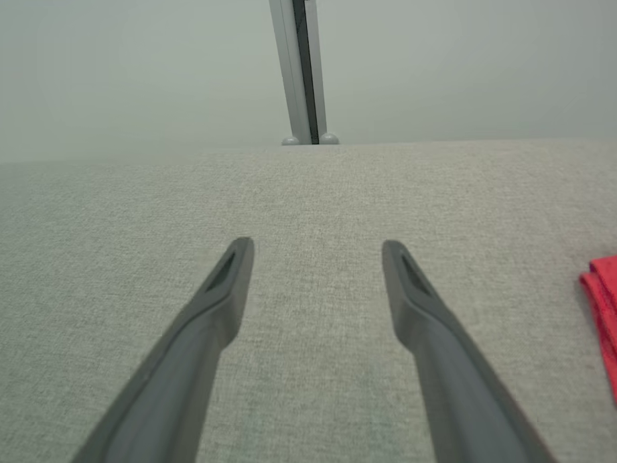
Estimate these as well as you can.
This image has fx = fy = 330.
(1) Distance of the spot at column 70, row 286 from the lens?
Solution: approximately 8.5 inches
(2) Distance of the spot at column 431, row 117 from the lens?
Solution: approximately 23.4 inches
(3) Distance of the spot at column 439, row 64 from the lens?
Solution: approximately 21.2 inches
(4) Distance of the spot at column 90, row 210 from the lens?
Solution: approximately 11.5 inches
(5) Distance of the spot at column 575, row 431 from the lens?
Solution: approximately 4.7 inches
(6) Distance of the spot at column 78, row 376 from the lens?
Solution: approximately 6.5 inches
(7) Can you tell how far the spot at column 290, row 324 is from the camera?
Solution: approximately 6.7 inches
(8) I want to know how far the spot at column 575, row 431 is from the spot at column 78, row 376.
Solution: approximately 8.8 inches
